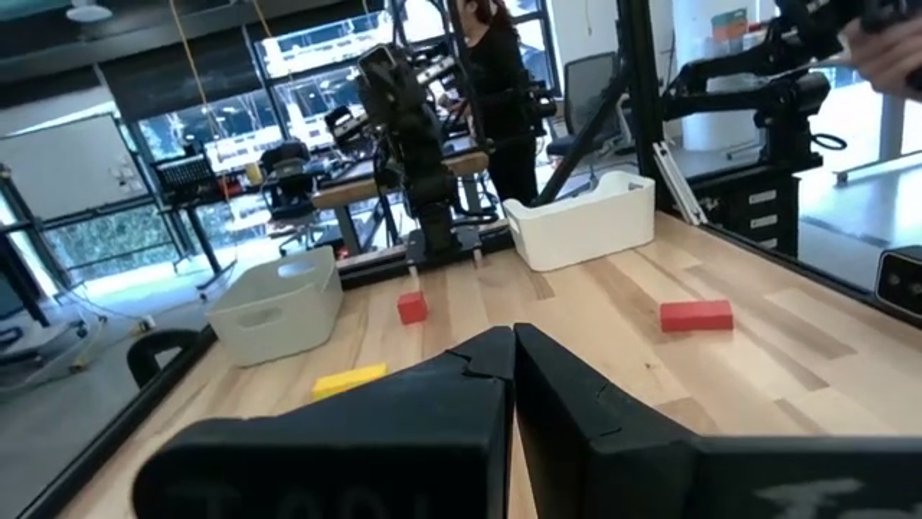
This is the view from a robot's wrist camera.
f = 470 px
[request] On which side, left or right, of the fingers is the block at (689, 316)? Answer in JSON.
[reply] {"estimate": "right"}
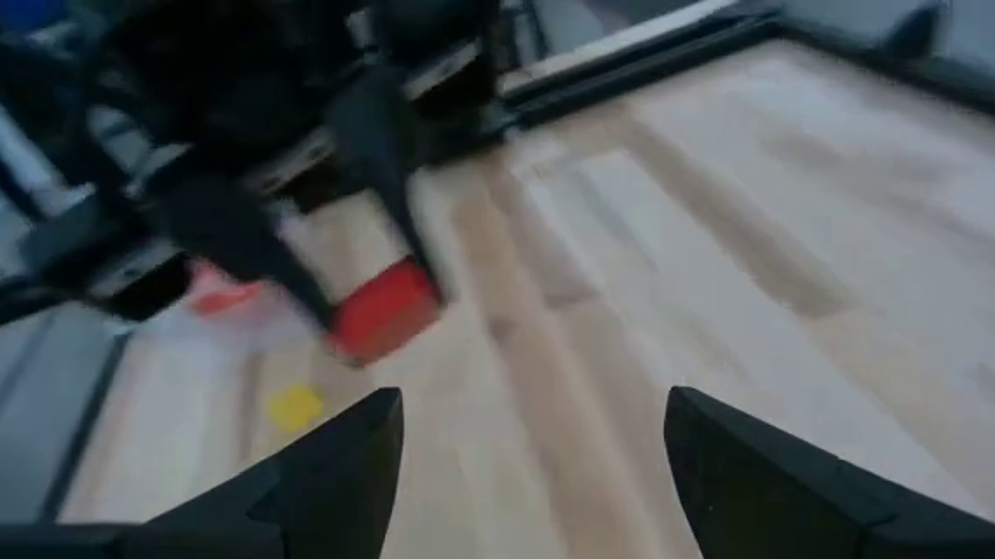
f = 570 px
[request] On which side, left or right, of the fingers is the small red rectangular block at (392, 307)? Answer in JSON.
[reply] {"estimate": "left"}
